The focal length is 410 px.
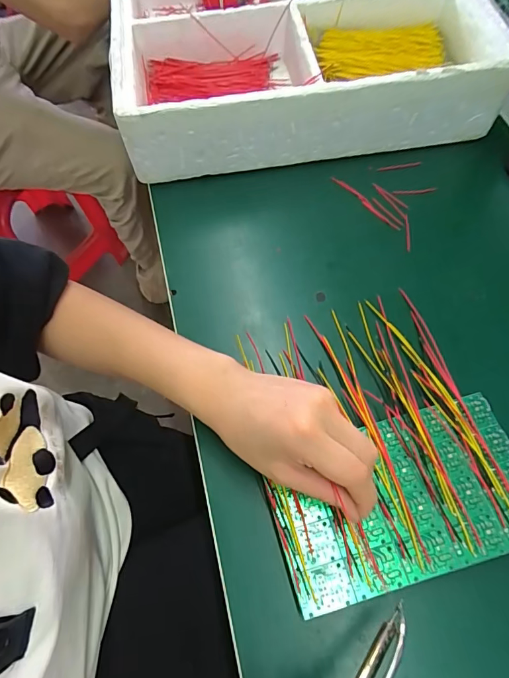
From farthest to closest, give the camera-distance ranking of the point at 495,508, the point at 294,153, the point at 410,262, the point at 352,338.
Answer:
the point at 294,153, the point at 410,262, the point at 352,338, the point at 495,508

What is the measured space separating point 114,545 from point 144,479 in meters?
0.07

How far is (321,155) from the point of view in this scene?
17.21 inches

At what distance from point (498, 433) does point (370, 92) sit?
1.022 feet

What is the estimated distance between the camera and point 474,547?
258 mm

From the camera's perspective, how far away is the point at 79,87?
3.563 feet

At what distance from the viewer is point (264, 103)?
37.4cm

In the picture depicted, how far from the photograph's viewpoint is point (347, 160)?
444 millimetres

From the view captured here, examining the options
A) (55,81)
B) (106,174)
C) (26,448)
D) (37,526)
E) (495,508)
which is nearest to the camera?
(37,526)

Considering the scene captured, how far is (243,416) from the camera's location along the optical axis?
0.26 m

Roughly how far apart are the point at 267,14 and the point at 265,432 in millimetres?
452

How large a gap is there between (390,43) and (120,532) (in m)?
0.59

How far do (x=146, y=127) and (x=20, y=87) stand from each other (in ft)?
2.09

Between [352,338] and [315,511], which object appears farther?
[352,338]

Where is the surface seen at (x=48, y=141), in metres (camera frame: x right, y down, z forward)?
(-0.362, -0.346, 0.733)

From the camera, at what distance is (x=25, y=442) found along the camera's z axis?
0.23 metres

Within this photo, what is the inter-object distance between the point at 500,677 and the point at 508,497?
10.5cm

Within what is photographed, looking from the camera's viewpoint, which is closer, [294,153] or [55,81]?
[294,153]

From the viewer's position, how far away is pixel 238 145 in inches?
16.14

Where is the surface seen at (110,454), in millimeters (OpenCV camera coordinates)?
(-151, 123, 426)

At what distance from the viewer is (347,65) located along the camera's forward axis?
45.1 cm

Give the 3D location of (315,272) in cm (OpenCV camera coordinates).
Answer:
(5.7, -6.0, 38.3)

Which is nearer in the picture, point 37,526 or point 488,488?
point 37,526
